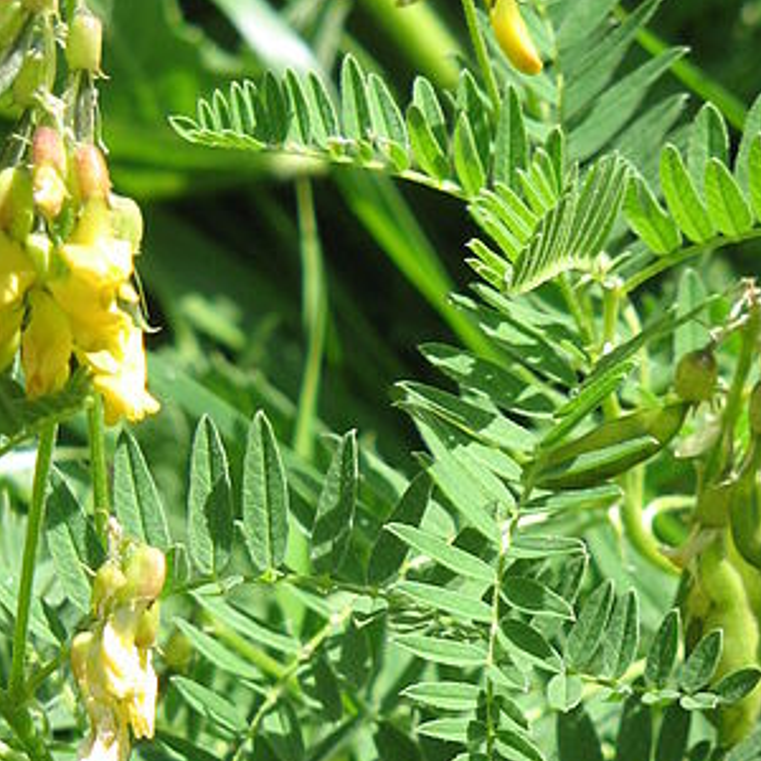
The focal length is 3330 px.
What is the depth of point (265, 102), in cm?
48.2
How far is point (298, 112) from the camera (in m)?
0.484
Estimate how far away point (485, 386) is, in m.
0.477
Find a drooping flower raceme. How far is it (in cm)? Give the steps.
Position in the image: (54, 285)
Edges: (46, 128), (59, 389)
Apparent span = √((59 - 46)² + (389 - 128)²) = 261 px
Real span ≈ 3.2 cm
Depth = focal length × real span / apparent span = 3330 × 3.2 / 261 = 40.8 cm
